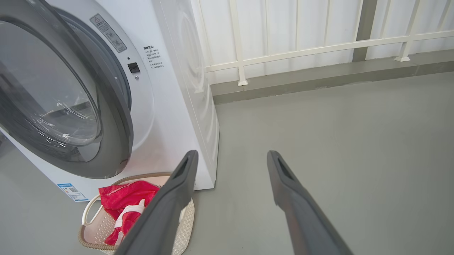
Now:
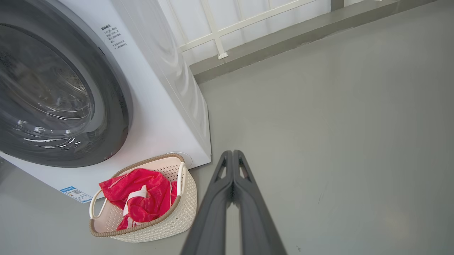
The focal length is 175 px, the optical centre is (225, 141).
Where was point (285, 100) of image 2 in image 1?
[297, 139]
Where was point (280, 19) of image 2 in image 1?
[303, 60]
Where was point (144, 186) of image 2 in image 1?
[142, 200]
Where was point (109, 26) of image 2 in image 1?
[151, 47]
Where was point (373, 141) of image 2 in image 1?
[382, 201]
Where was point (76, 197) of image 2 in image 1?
[70, 194]
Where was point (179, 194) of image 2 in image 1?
[179, 221]
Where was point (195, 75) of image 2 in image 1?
[214, 96]
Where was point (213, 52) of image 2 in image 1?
[234, 78]
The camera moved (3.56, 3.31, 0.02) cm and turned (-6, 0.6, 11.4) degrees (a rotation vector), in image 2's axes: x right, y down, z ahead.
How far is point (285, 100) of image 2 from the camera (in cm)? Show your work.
In image 1: (297, 139)
Lens distortion: small
Without the rotation = (297, 139) rotated by (6, -0.6, -11.4) degrees = (292, 107)
Shift in x = 292 − 285 = 7 px, too small to triangulate
Estimated depth ≈ 83.4 cm
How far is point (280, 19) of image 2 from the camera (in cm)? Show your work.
In image 1: (303, 60)
Lens distortion: small
Without the rotation = (303, 60) rotated by (6, -0.6, -11.4) degrees = (285, 22)
Shift in x = 285 − 280 = 5 px, too small to triangulate
Estimated depth ≈ 132.5 cm
